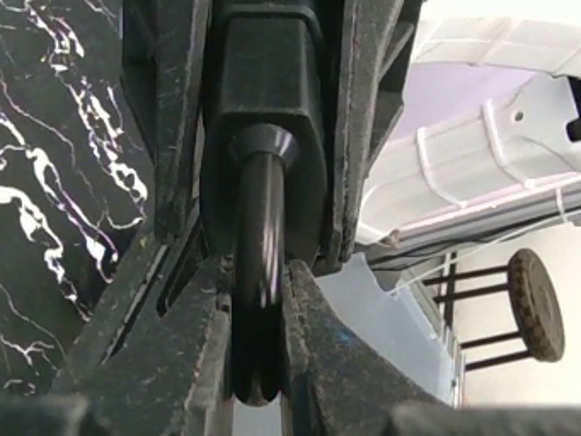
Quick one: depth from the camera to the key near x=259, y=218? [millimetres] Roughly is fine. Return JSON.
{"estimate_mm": 128}
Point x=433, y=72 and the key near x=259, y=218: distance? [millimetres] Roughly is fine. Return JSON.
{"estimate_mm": 734}
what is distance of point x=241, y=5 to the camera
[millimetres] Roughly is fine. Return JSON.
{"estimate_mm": 161}
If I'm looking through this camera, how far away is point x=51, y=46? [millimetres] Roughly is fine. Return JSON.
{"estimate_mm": 558}
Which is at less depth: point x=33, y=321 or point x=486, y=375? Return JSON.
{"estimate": "point x=33, y=321"}
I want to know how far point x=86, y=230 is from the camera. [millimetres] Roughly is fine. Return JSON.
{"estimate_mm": 539}
